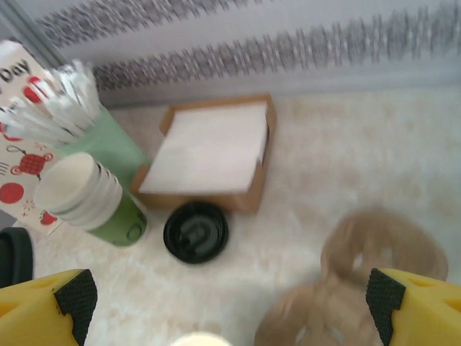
how far do I still have to push forward to be even with the black plastic lid at (196, 232)
[inches] Digits only. 10.4
Robot, how far forward along the gripper's axis is the pale green cup from your fingertips (inches)? Digits only. 13.8
Does the black plastic lid at (196, 232) appear on the right-hand side relative to the gripper? Answer yes or no. no
Lateral shift needed to align the end effector with the pale green cup (inches)? Digits only. Positive means right. -7.6
